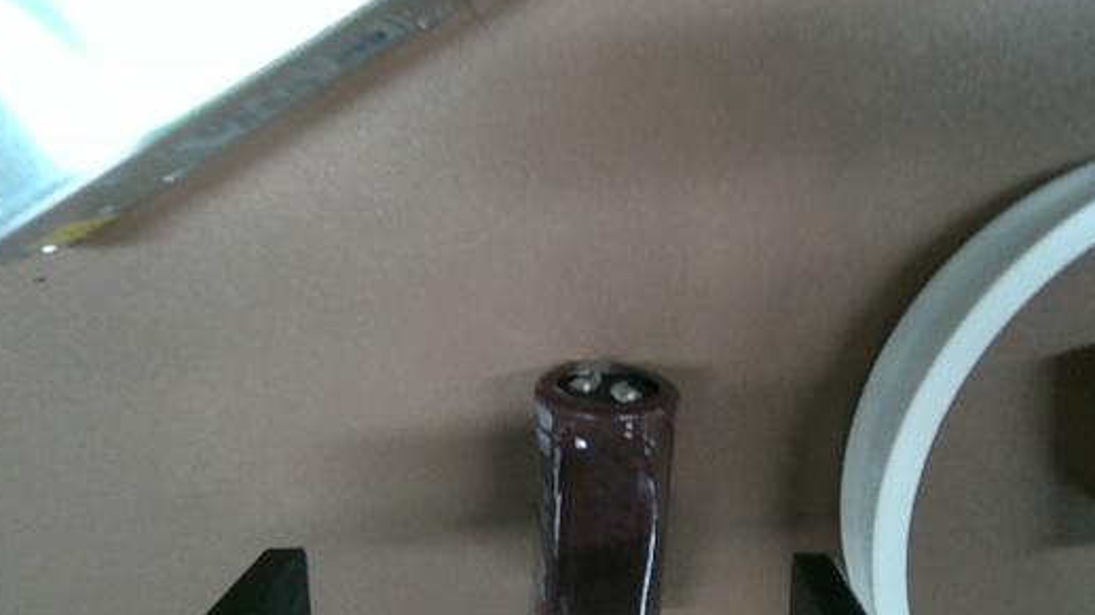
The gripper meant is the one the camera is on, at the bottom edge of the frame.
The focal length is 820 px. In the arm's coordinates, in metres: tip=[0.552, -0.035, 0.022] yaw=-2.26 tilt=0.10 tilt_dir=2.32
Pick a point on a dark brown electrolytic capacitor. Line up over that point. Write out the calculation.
Dark brown electrolytic capacitor: at (599, 525)
Spot straight below the gripper: (550, 588)
Offset right in the image: about 0.010 m
Offset up in the image: about 0.015 m
Image right, in the arm's axes = (cos(yaw), sin(yaw)) = (cos(-2.26), sin(-2.26)) = (-0.636, -0.772)
Image up, in the arm's axes = (-sin(yaw), cos(yaw)) = (0.772, -0.636)
Move = offset right * image right + offset up * image up = 0.010 * (-0.636, -0.772) + 0.015 * (0.772, -0.636) = (0.005, -0.017) m
Goal = tip + move = (0.552, -0.035) + (0.005, -0.017) = (0.557, -0.052) m
Length of the move = sqrt(0.005^2 + (-0.017)^2) = 0.018 m
Lined up already (within 0.02 m)? 0.018 < 0.02, so yes
